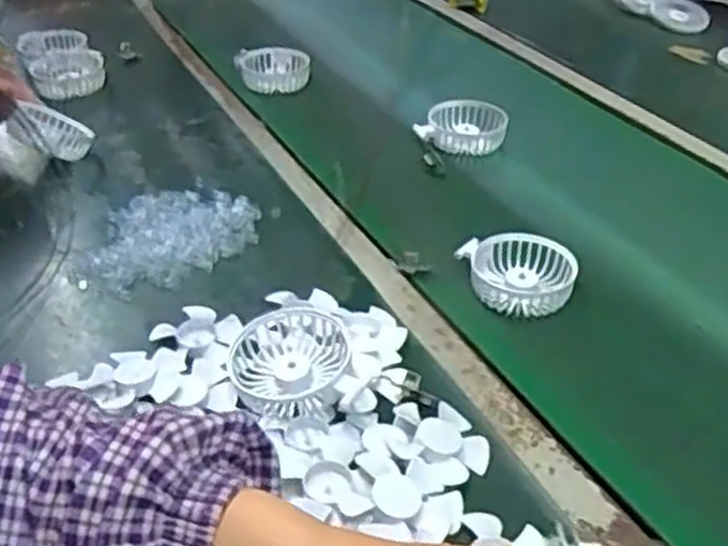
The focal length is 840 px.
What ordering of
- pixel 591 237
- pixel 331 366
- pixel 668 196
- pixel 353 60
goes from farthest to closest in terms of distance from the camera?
1. pixel 353 60
2. pixel 668 196
3. pixel 591 237
4. pixel 331 366

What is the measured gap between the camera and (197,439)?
1.160ft

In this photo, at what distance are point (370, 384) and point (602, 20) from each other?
3.472 ft

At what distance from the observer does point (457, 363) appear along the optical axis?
66.1 centimetres

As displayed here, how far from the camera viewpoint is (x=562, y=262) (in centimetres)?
75.4

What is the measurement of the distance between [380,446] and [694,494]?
0.703ft

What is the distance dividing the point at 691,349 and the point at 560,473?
19.4 centimetres

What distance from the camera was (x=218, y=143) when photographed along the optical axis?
0.97 m

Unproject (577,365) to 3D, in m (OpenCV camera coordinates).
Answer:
(0.171, 0.074, 0.673)

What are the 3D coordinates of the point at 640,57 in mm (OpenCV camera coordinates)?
(435, -339, 1325)

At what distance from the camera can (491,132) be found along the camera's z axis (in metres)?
0.98

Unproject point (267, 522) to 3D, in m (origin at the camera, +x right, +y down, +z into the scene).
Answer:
(-0.038, 0.098, 0.328)

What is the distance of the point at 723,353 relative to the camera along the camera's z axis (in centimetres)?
68.5

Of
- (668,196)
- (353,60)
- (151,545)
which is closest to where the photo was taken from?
(151,545)

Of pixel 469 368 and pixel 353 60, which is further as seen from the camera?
pixel 353 60

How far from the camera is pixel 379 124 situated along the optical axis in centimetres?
107.4

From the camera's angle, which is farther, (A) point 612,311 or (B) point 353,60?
(B) point 353,60

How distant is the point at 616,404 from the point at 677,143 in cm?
49.1

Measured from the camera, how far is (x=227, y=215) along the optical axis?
81.5 cm

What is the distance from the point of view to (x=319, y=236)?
2.644 ft

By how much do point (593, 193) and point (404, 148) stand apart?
23.5 cm

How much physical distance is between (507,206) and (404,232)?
0.12m
